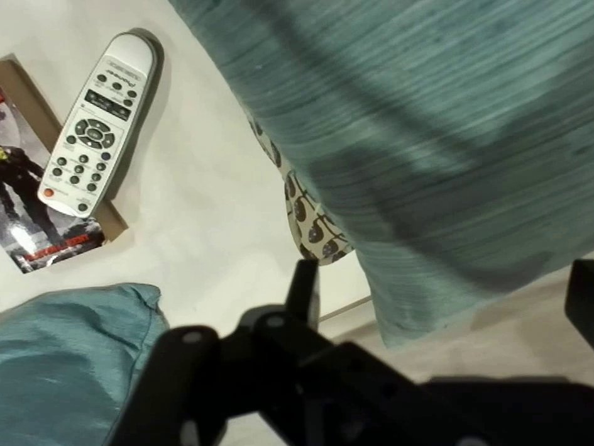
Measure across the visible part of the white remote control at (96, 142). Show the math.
Real size ≈ 16.7 cm
Opposite edges: (66, 214), (142, 36)
Apparent size = √((142 − 66)² + (214 − 36)²) = 194 px
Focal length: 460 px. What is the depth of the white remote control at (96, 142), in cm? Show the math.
Distance from the camera = focal length × real size ÷ apparent size = 460 × 16.7 ÷ 194 = 39.6 cm
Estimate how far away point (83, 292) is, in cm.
48.4
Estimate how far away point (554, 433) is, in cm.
8.2
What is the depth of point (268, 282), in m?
0.467
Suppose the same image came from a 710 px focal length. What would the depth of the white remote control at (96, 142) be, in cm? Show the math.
Distance from the camera = focal length × real size ÷ apparent size = 710 × 16.7 ÷ 194 = 61.1 cm
